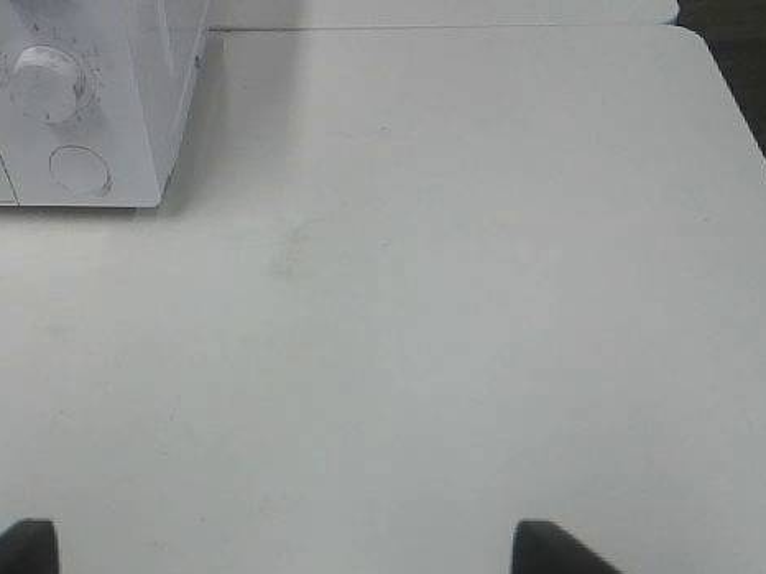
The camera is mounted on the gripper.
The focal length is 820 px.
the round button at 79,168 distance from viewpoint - 50.2 centimeters
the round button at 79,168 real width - 3.6 centimeters
